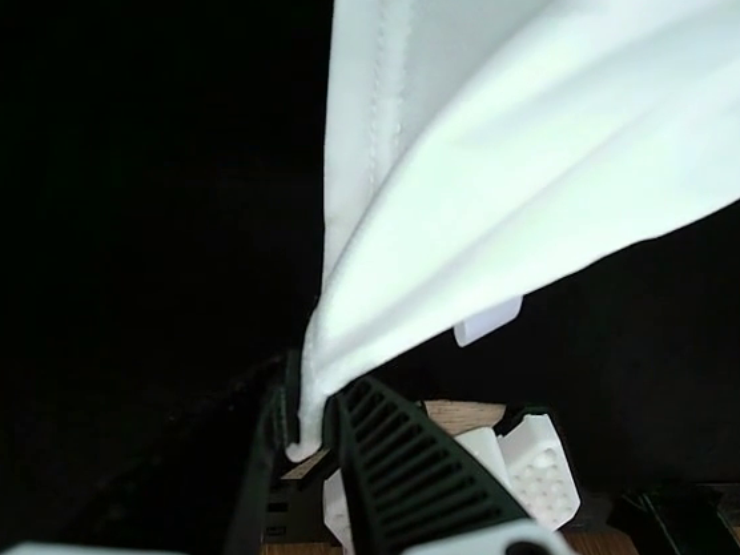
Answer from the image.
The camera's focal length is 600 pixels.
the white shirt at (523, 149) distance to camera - 149mm
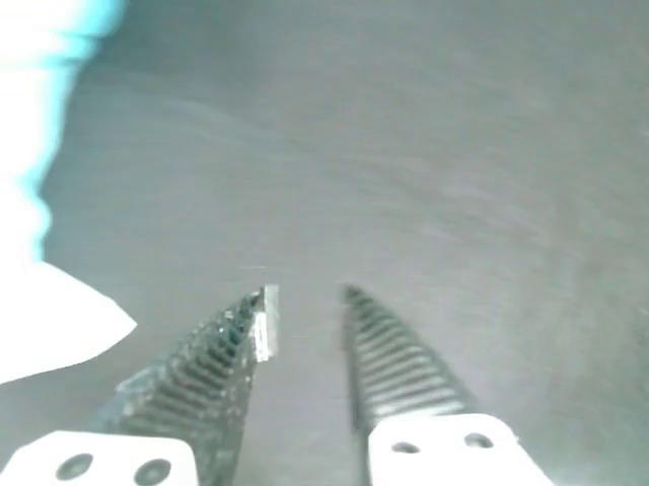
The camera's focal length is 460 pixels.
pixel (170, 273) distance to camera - 223mm
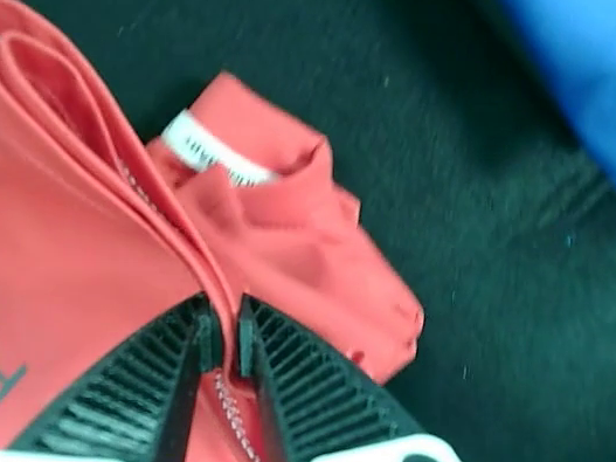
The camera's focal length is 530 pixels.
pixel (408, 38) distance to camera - 220mm
